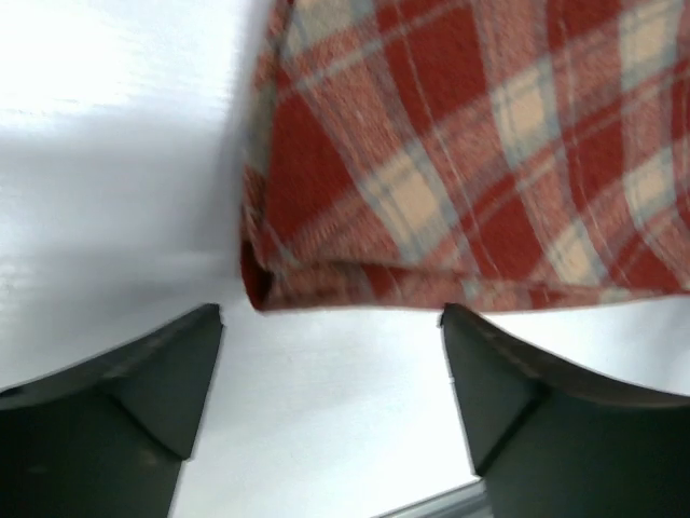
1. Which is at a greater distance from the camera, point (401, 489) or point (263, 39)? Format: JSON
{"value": "point (401, 489)"}
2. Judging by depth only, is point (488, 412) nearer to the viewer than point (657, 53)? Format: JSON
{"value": true}
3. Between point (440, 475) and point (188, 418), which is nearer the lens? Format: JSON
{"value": "point (188, 418)"}
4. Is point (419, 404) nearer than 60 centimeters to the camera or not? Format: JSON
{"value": true}
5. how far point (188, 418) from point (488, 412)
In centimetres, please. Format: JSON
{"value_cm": 8.1}
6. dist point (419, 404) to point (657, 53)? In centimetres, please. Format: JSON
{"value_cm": 24.4}
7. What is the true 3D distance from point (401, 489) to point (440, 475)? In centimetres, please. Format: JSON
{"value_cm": 3.3}
